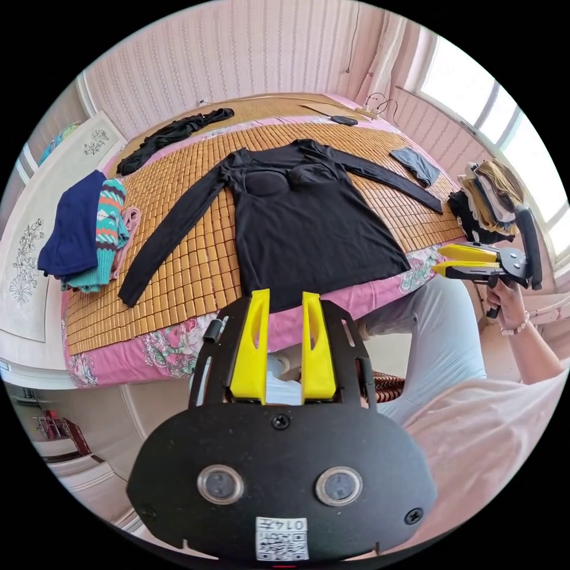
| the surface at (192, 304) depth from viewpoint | 13.9 in. |
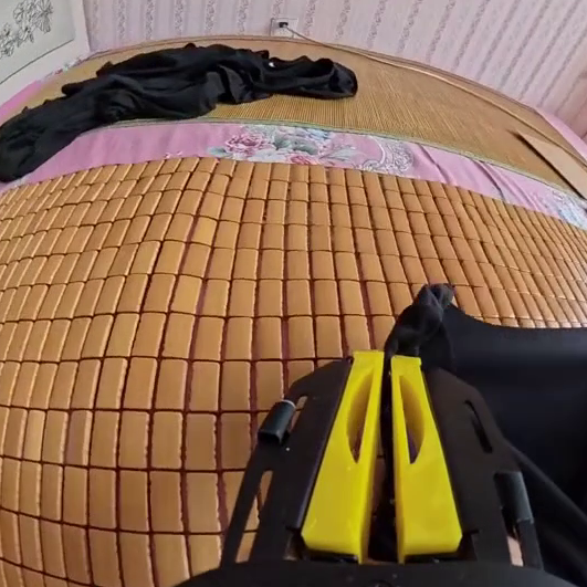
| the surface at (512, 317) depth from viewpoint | 11.5 in. |
